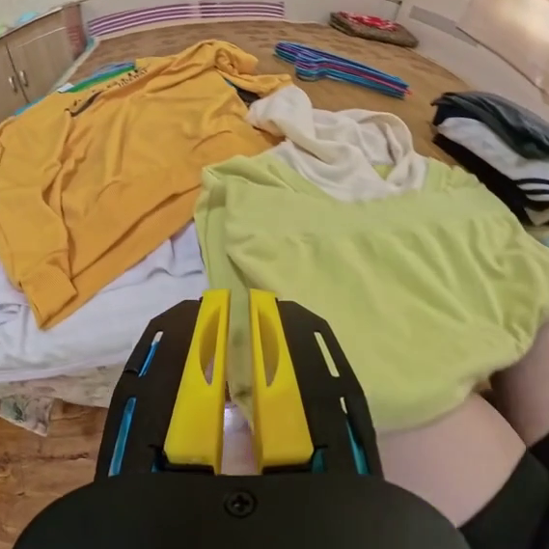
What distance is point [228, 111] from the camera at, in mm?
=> 454 millimetres.
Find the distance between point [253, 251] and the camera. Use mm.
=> 284 millimetres.
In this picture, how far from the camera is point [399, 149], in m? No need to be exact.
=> 0.47 metres.
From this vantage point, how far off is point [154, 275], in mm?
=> 300 millimetres.
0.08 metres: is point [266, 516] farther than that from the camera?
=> No.
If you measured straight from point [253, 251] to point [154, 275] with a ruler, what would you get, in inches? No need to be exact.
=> 5 inches.
